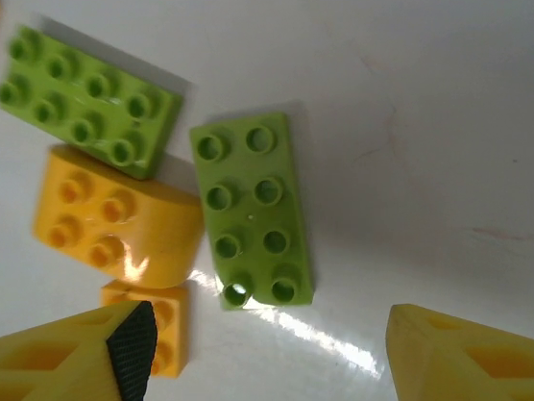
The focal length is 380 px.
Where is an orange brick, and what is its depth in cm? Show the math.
Position in the image: (112, 228)
Endpoints: (39, 191), (196, 253)
Size in pixels = sqrt((196 - 39)^2 + (253 - 191)^2) = 169 px
Physical size: about 5.8 cm
Distance = focal length * physical size / size in pixels = 380 * 5.8 / 169 = 13.0 cm
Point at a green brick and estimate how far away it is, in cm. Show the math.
Position in the image: (253, 210)
Endpoints: (237, 117), (267, 303)
Size in pixels = sqrt((267 - 237)^2 + (303 - 117)^2) = 188 px
Physical size: about 6.2 cm
Distance = focal length * physical size / size in pixels = 380 * 6.2 / 188 = 12.5 cm
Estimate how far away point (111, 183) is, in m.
0.124
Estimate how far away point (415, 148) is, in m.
0.119
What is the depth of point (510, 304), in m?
0.120
